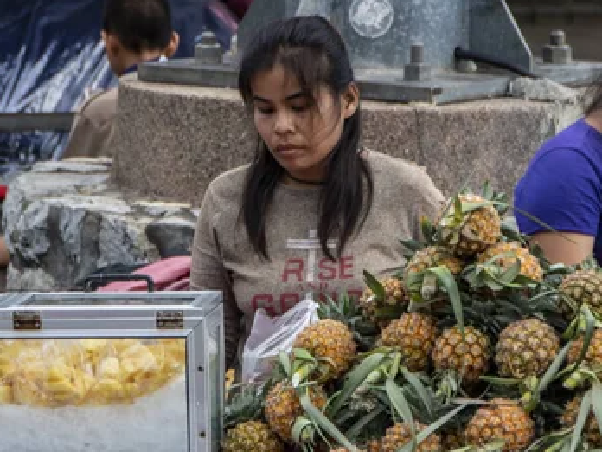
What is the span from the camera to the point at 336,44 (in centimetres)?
614

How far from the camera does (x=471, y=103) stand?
8.69 metres

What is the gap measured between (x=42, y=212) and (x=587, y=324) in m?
4.60

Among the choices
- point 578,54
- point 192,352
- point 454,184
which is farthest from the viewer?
point 578,54

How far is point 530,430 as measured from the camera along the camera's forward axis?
4898 millimetres

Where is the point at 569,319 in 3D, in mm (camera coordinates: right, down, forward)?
(474, 165, 5138)

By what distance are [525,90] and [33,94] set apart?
4442 mm

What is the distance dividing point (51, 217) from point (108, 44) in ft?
6.44

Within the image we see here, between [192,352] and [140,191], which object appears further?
[140,191]

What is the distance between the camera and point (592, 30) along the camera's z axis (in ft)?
86.9

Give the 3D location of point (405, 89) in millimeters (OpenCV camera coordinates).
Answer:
(305, -399, 8521)

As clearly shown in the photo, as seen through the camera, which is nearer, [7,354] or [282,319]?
[7,354]

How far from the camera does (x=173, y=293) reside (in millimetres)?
5347

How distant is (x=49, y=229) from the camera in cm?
941

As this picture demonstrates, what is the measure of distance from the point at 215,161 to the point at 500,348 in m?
4.13

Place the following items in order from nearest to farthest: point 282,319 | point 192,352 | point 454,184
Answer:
1. point 192,352
2. point 282,319
3. point 454,184

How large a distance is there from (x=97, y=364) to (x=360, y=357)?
50cm

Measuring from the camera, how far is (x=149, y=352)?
497cm

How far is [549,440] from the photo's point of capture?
16.0 ft

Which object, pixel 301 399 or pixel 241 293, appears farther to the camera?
pixel 241 293

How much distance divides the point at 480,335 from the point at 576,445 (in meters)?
0.33

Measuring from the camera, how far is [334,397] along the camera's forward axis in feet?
16.8

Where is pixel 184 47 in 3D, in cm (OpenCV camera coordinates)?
(-53, -81, 1335)
